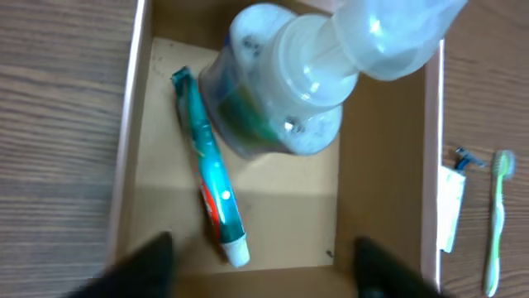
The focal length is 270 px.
How far do I shift left or right to line up with the green toothbrush at 504,156, in cm? Leave out the unit. Use signs: + is left. -32.6
How far do I shift left or right to line up with the small toothpaste tube at 212,173, in cm? Leave out the unit. Use signs: + is left. 3.4
Please tell me the depth of the small toothpaste tube at 212,173 as seen from the camera. (in cm) Leave out the unit. 17.7
